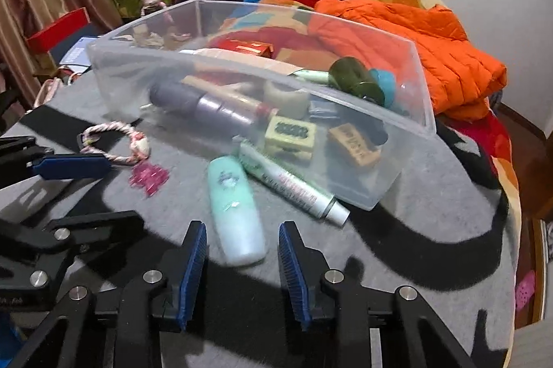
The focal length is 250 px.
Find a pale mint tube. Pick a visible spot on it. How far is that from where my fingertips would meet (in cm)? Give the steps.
Where the fingertips would meet: pixel (241, 236), depth ≈ 12.9 cm
Pale mint tube: pixel (318, 202), depth ≈ 13.7 cm
Ahead = object depth − fingertip depth = 13.7 − 12.9 = 0.8 cm
Right of the fingertips ≈ 4.4 cm
Down from the fingertips ≈ -1.6 cm
Straight-line distance = √(ahead² + right² + down²) = √(0.8² + 4.4² + (-1.6)²) = 4.7 cm
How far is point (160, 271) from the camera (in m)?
0.078
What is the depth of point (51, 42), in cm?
73.9
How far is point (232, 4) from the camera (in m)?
0.243
